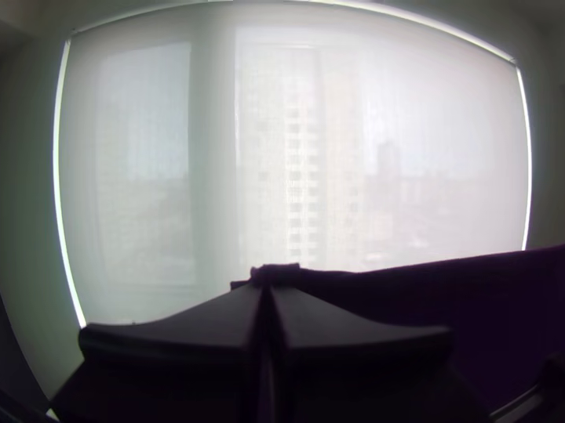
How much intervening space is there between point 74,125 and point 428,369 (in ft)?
3.453

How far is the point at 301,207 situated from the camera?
0.812 m

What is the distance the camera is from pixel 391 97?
772mm

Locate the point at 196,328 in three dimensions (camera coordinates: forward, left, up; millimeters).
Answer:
(48, 17, -23)

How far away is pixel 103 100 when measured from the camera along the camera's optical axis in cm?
70.1

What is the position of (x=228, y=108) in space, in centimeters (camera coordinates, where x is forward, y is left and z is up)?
(74.7, 15.5, 30.5)

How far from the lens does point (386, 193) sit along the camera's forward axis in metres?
0.824

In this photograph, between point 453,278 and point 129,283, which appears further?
point 129,283

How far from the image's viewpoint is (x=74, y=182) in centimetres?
73.9

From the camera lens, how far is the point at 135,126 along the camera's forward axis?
73.0cm

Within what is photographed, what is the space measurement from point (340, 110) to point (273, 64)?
0.248m

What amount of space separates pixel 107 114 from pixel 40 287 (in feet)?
2.474

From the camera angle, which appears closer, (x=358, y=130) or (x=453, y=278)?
(x=453, y=278)

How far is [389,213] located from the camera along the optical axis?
83.6 centimetres

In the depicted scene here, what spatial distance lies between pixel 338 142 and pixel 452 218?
51.8cm

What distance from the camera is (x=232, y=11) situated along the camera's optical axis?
687 millimetres

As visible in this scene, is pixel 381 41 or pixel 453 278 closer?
pixel 453 278
